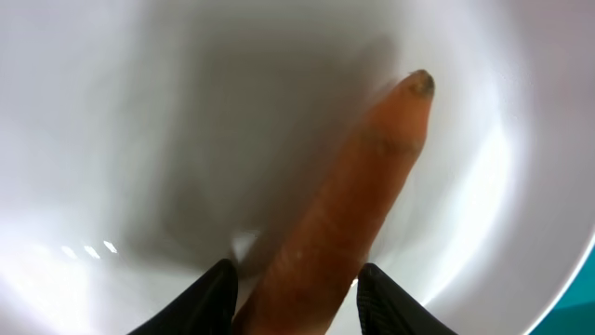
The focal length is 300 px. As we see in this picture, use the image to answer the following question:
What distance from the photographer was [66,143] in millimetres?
81

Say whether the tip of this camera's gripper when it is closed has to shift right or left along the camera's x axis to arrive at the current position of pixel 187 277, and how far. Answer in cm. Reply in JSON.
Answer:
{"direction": "left", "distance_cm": 3.7}

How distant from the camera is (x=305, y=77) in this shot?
0.076 meters

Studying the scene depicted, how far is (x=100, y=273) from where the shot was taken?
0.101 metres

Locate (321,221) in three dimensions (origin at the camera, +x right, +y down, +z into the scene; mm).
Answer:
(6, 14, 81)

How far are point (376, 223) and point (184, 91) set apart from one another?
6.1cm

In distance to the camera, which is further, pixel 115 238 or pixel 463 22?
pixel 115 238

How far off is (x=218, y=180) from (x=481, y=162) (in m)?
0.075

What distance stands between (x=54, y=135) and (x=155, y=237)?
4.0 centimetres

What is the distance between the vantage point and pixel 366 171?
0.250 ft

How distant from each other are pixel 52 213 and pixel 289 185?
0.239ft

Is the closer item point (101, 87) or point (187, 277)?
point (101, 87)

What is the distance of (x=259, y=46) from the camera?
73 mm

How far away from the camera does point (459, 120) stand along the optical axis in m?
0.081

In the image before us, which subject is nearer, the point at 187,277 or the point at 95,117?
the point at 95,117

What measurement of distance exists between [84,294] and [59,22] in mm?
88

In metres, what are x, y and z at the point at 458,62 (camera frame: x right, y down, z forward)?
(0.040, -0.027, 0.075)

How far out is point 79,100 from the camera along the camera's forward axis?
7.6cm

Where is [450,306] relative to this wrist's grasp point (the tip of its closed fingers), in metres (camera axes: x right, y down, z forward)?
(0.050, 0.011, 0.002)

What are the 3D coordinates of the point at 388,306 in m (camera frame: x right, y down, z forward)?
(0.020, 0.031, 0.068)

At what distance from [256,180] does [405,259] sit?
0.178 ft

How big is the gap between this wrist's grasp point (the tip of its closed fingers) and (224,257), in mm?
24

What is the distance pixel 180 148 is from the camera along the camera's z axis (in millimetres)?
83

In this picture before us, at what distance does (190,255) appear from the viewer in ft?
0.326

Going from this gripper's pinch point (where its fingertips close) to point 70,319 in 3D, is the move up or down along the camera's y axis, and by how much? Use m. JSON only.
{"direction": "down", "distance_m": 0.022}
